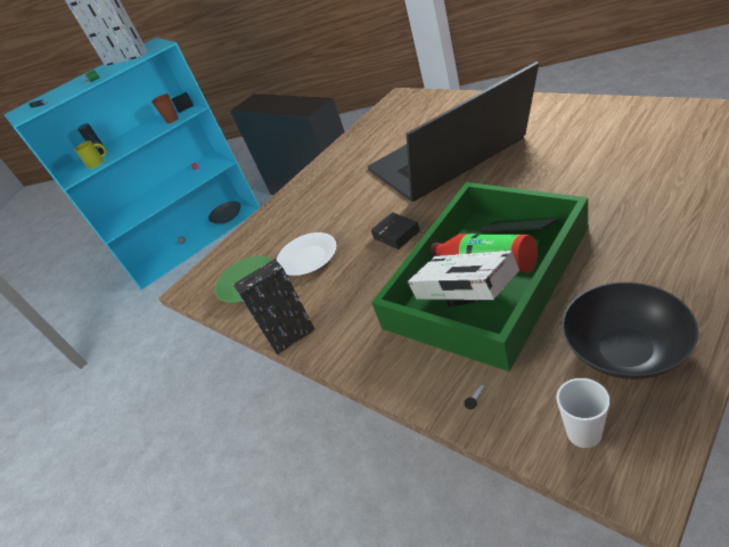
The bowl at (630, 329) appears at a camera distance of 0.87 metres.
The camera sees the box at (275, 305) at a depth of 1.01 metres.
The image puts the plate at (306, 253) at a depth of 1.28 metres.
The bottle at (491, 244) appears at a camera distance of 0.96 metres.
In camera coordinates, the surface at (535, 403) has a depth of 0.83 metres.
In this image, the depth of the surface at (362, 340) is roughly 1.03 metres.
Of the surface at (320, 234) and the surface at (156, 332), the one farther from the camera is the surface at (156, 332).
